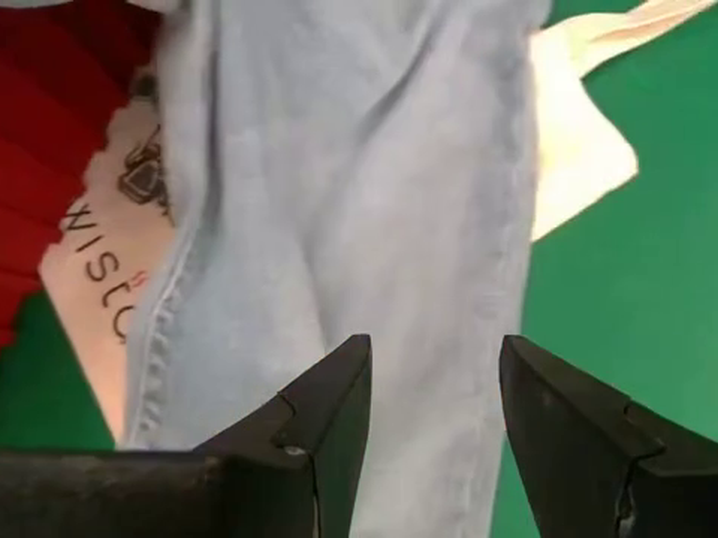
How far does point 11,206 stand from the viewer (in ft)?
0.875

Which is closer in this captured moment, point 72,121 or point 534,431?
point 534,431

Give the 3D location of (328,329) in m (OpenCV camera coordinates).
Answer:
(-0.017, 0.034, 0.269)

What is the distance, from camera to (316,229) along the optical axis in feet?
0.917

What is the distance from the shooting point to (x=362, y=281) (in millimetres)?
275

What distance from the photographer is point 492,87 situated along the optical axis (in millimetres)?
294

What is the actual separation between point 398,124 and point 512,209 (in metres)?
0.084

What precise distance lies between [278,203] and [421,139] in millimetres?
92

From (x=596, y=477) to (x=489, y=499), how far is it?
0.216 meters

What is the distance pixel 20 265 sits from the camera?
11.34 inches

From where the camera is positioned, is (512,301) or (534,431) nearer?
(534,431)

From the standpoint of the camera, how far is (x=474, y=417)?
0.857ft

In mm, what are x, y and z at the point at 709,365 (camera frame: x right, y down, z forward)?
(195, 54, 260)

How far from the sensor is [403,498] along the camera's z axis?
0.258 metres

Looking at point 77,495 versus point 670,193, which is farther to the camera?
point 670,193

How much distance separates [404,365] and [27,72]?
0.246 metres

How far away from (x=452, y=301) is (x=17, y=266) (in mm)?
254

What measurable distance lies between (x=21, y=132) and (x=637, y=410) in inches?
11.81

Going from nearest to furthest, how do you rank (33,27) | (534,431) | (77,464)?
(77,464) < (534,431) < (33,27)

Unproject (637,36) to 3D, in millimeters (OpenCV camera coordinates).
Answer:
(174, -145, 294)

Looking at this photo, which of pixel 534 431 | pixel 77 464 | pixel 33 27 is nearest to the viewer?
pixel 77 464

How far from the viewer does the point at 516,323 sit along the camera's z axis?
0.269 meters

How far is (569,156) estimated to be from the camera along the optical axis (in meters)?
0.286
